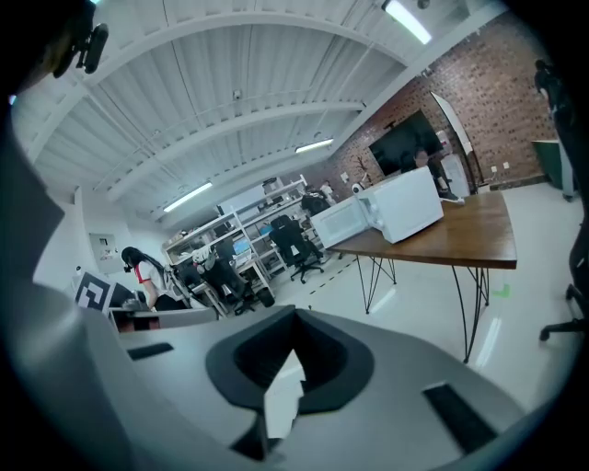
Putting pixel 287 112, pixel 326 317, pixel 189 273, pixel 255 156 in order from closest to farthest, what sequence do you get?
pixel 326 317 → pixel 287 112 → pixel 189 273 → pixel 255 156

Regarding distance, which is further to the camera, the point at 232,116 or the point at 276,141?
the point at 276,141

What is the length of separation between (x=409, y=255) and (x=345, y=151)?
4457mm

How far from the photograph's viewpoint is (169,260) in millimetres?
2593

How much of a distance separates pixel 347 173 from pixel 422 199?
431.3cm

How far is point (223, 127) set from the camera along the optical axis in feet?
5.494

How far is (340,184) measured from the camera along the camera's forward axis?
4.603 m

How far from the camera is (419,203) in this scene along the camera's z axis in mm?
458

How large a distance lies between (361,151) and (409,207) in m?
3.870

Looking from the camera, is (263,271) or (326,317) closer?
(326,317)

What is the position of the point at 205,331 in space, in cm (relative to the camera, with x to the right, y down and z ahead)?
(-5.1, 5.6, 6.1)

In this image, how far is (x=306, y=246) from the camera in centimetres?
228.8

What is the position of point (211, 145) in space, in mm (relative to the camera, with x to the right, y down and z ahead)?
(-1510, -1573, 2036)

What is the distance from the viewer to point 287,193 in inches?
144.98

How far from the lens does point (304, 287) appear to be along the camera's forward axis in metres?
2.146

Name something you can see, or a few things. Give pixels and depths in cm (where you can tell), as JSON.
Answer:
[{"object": "table", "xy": [460, 244]}, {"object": "microwave", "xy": [409, 207], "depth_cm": 47.0}]

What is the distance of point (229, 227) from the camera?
136.50 inches

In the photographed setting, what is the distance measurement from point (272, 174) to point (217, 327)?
414.8cm
